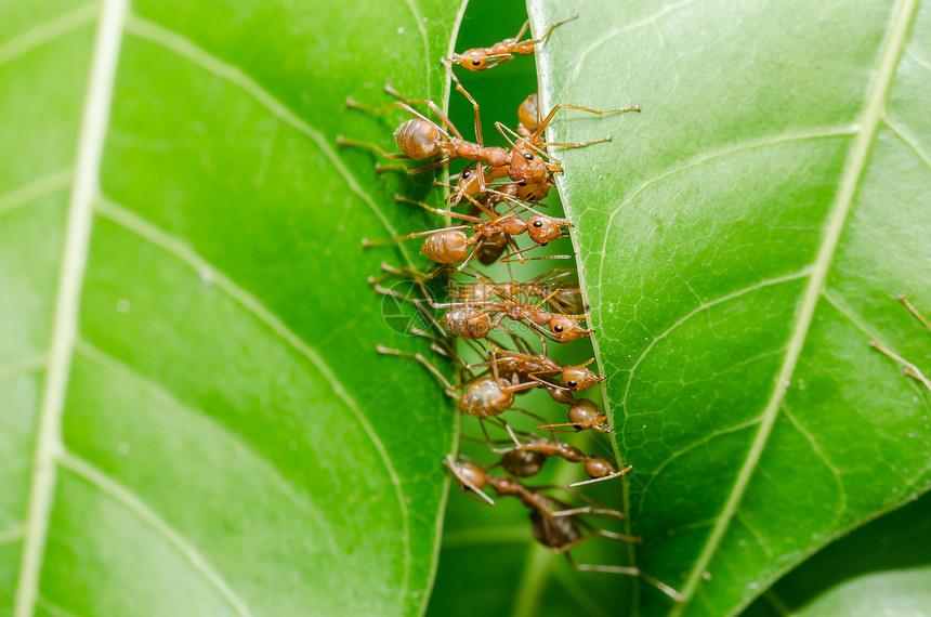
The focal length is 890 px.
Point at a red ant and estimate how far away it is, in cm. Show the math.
Position in the image: (552, 519)
Edge pixels: (444, 460), (680, 594)
Span in pixels = sqrt((680 - 444)^2 + (594 - 460)^2) = 271 px
Actual span ≈ 1.5 cm
Depth = focal length * actual span / span in pixels = 890 * 1.5 / 271 = 4.9 cm
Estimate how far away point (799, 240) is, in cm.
3.6
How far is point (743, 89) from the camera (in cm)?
3.5
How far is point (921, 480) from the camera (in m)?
0.037
